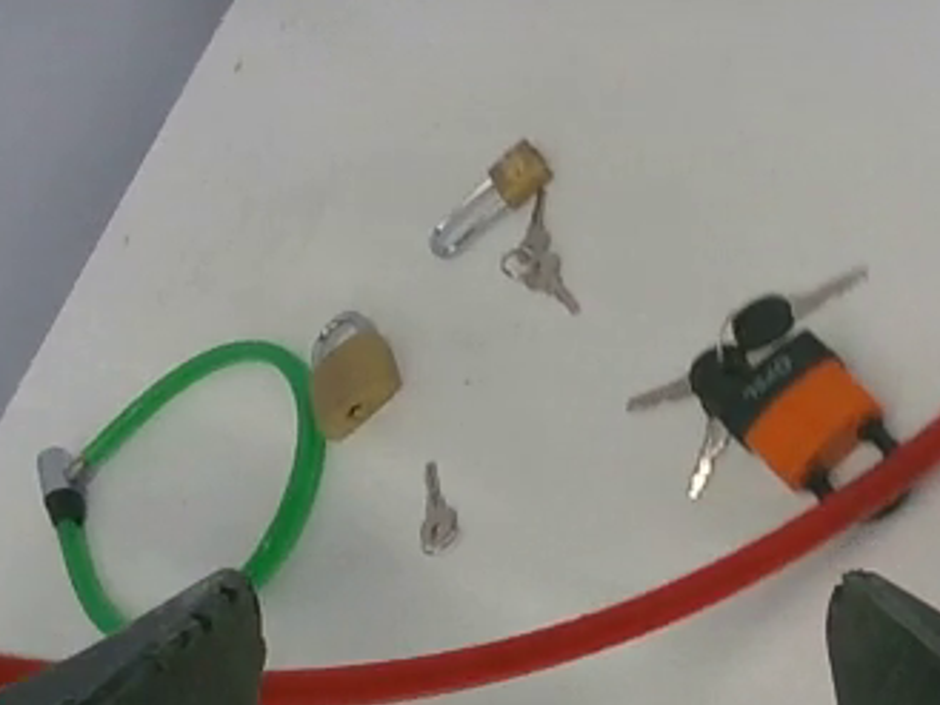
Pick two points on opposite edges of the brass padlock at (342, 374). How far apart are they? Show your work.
Actual size ≈ 4.5 cm
Edge pixels: (313, 397), (383, 343)
Apparent size = √((383 − 313)² + (397 − 343)²) = 88 px
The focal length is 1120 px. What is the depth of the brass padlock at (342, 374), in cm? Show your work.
Distance = focal length × actual size ÷ apparent size = 1120 × 4.5 ÷ 88 = 57.3 cm
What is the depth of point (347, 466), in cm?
55.1
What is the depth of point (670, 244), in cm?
48.1
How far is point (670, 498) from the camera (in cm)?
42.6
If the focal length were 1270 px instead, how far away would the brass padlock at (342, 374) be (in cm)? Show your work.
Distance = focal length × actual size ÷ apparent size = 1270 × 4.5 ÷ 88 = 64.9 cm
